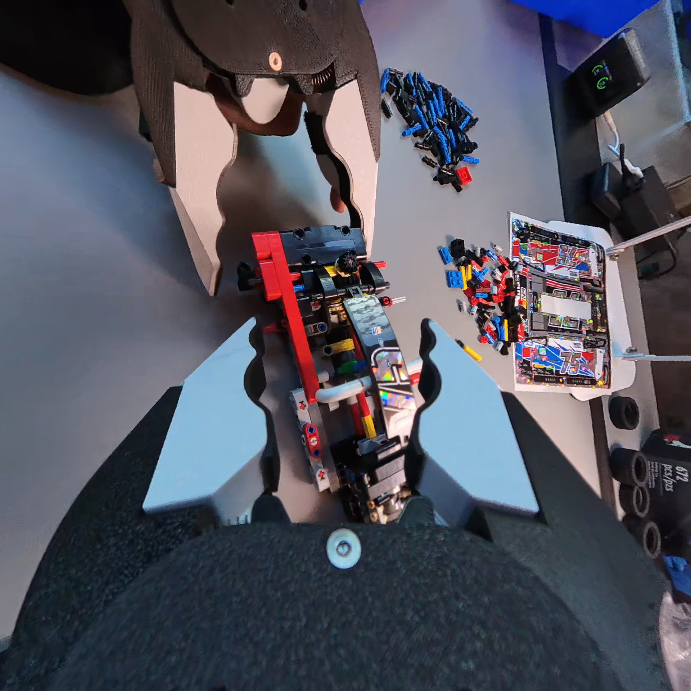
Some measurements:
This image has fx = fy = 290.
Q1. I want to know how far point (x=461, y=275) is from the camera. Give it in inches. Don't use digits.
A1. Eleven inches.

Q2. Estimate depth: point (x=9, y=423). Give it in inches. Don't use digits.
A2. Six inches.

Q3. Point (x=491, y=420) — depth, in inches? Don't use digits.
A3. Three inches.

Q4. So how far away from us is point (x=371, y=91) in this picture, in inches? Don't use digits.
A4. Six inches.

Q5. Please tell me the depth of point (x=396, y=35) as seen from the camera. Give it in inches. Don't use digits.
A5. Eleven inches.

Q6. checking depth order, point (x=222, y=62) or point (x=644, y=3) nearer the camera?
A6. Point (x=222, y=62).

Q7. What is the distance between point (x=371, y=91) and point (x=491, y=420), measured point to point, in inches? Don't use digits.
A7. Seven inches.

